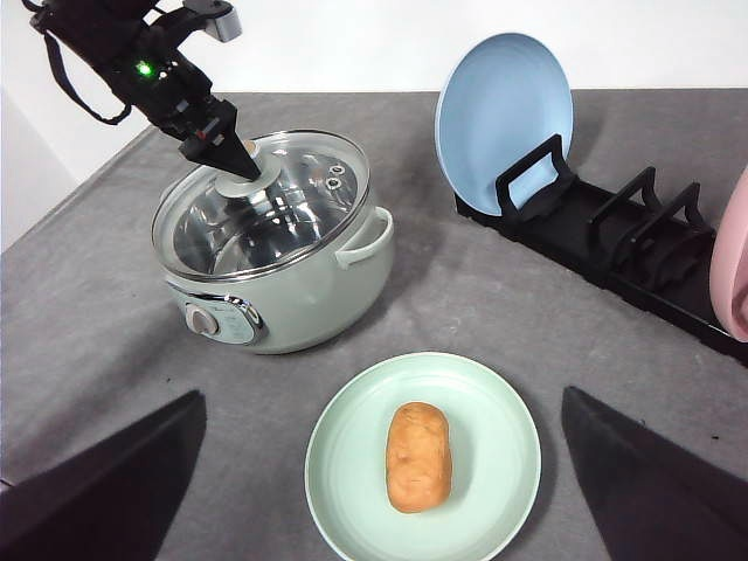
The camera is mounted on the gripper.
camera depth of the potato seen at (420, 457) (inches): 16.3
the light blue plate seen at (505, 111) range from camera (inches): 24.8
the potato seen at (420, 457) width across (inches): 2.0
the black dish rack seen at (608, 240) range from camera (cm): 57.6
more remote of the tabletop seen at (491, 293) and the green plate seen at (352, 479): tabletop
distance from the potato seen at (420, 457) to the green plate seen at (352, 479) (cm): 8.2
